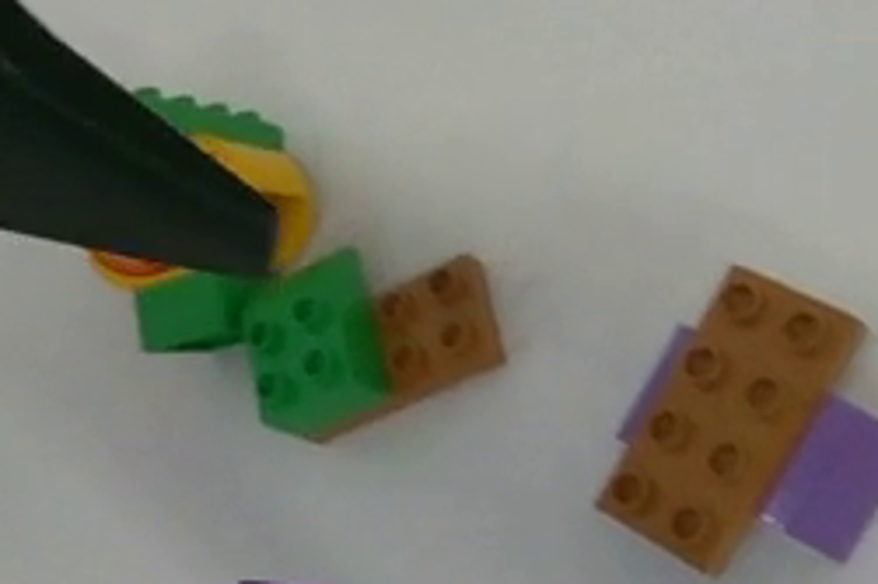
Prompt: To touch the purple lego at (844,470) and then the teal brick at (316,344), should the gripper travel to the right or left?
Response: left

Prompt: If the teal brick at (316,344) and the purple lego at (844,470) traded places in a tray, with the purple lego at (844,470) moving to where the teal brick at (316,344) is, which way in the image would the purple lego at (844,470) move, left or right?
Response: left

